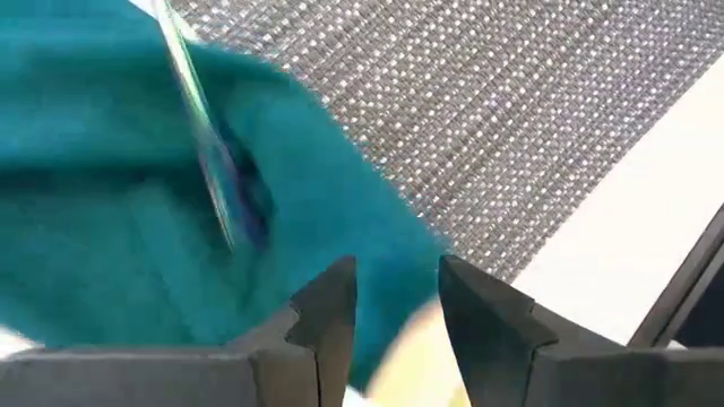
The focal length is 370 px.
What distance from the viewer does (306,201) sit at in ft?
0.51

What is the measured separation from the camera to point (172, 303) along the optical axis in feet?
0.50

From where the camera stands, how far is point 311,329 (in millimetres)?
63

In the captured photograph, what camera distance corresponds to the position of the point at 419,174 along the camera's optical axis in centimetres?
17.0

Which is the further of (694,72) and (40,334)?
(694,72)

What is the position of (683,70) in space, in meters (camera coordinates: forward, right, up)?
(0.196, 0.172, 0.074)

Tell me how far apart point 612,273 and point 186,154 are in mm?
213

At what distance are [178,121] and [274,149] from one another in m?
0.04

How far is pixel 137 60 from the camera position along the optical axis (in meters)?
0.15

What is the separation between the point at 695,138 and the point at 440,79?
148 mm

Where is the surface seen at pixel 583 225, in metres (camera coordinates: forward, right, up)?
(0.185, 0.111, -0.009)

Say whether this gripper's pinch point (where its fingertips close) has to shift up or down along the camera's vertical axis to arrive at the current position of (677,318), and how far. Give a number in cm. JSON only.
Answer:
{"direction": "down", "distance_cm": 4.0}

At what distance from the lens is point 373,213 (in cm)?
16.1

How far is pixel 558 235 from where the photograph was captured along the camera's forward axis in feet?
0.60

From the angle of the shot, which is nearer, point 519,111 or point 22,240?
point 22,240

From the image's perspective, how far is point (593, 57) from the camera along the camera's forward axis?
18.6cm

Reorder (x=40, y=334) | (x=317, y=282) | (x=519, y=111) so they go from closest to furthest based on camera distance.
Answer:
(x=317, y=282)
(x=40, y=334)
(x=519, y=111)

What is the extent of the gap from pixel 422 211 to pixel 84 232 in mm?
143

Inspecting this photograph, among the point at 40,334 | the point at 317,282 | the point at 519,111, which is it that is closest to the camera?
the point at 317,282

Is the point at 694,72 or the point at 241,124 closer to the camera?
the point at 241,124

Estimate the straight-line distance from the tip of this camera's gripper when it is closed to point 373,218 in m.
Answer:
0.05

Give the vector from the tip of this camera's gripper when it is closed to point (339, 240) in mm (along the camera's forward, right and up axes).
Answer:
(48, -21, 5)

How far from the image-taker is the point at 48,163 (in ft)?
0.47

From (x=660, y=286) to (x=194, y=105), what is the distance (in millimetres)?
247

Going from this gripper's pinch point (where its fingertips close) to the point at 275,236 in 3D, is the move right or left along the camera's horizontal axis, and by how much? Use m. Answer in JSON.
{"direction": "left", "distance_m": 0.049}

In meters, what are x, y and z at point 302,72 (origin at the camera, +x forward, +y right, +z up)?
(0.160, -0.027, 0.059)

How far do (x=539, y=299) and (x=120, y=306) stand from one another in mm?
189
